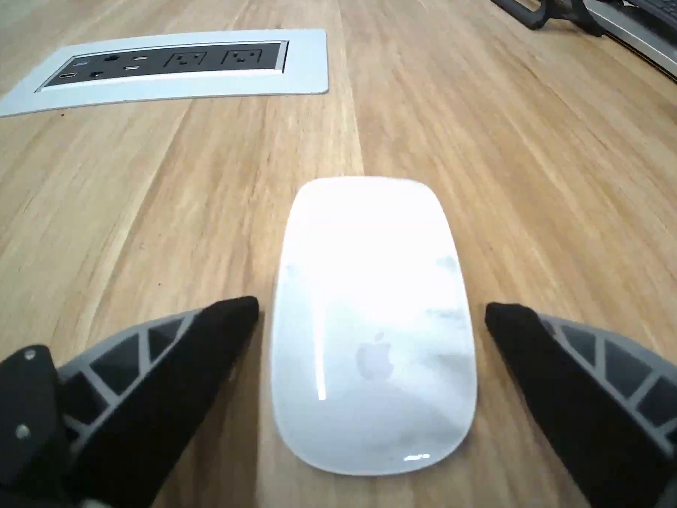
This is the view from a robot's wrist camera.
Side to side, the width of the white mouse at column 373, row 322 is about 58 mm.
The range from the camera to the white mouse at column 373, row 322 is 101 mm.
